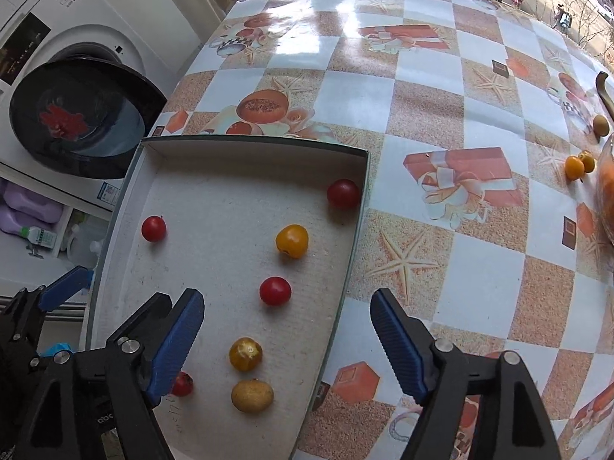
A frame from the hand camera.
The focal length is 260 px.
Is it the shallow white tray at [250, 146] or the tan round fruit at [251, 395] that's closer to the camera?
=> The tan round fruit.
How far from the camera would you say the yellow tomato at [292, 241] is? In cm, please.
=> 16.8 centimetres.
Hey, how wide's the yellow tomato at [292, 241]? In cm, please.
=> 2.1 centimetres.
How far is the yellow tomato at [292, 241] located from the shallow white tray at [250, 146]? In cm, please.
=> 7.7 centimetres.
